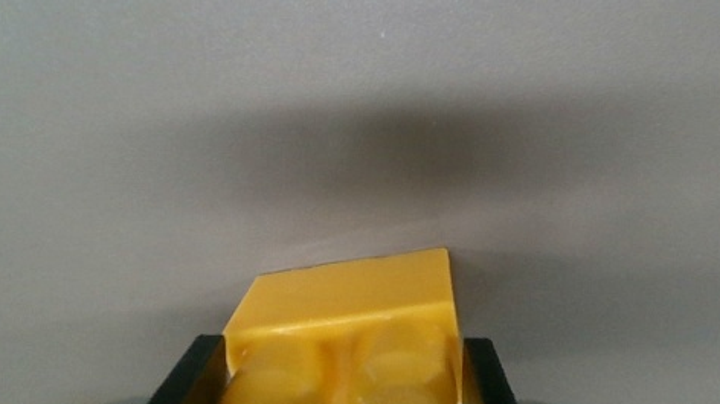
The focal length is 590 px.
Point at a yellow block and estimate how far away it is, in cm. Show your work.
Location: (340, 340)
Endpoints: (233, 375), (459, 343)
Span in pixels = √((459 − 233)² + (375 − 343)²) = 228 px
Actual span ≈ 5.7 cm
Depth = focal length × actual span ÷ span in pixels = 590 × 5.7 ÷ 228 = 14.8 cm
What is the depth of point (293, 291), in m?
0.17
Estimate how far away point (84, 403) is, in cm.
20.6
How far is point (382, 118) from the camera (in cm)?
17.8
